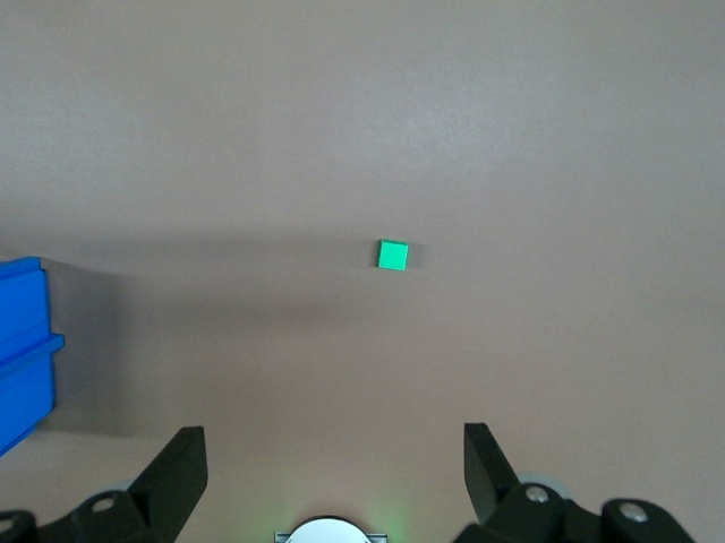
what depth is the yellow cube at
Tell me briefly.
I can't find the yellow cube in this picture.
